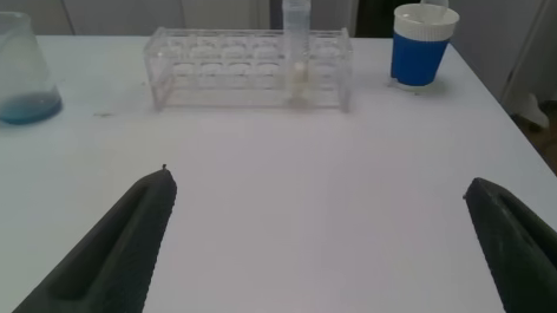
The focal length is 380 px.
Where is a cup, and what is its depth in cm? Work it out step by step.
Location: (424, 33)
Endpoints: (393, 44), (445, 47)
Apparent size = √((445 - 393)² + (47 - 44)²) = 52 px
Real size ≈ 6.3 cm
Distance = focal length × real size / apparent size = 380 × 6.3 / 52 = 46.0 cm
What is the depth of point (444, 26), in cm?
45.1
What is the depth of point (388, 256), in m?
0.309
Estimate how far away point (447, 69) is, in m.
0.559
